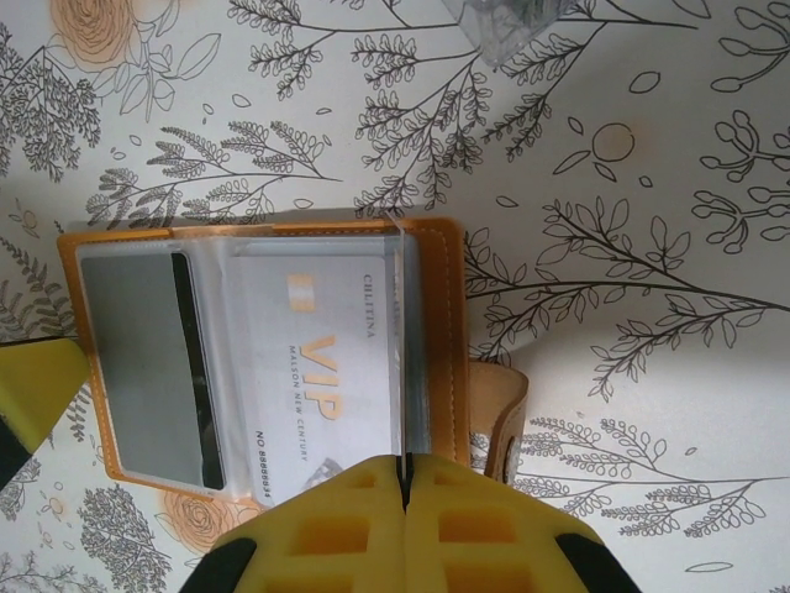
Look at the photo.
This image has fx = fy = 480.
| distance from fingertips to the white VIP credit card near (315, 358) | 0.059 m |
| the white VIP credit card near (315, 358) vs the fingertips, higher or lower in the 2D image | Higher |
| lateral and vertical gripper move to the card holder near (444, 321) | Right by 0.012 m and up by 0.011 m |
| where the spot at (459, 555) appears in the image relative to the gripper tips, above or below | Below |
